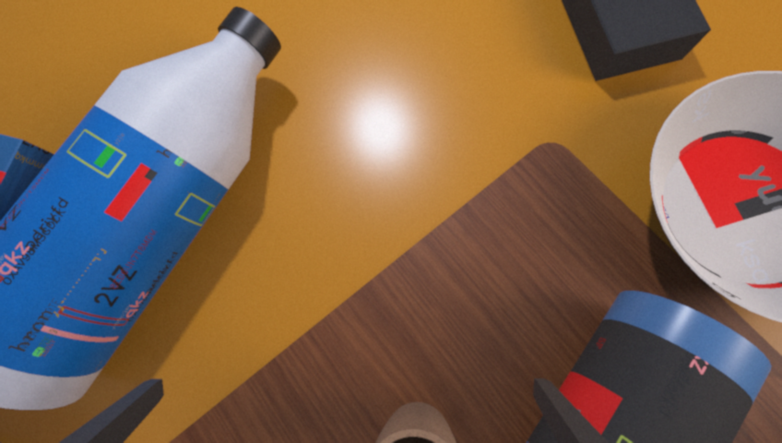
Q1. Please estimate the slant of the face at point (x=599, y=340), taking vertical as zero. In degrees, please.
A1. 7

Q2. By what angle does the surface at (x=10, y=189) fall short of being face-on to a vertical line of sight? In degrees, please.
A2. 90

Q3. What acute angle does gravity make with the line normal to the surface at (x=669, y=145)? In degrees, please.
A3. 55

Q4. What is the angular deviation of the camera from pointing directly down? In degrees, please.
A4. 15

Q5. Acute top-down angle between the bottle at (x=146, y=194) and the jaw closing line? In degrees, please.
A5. 59

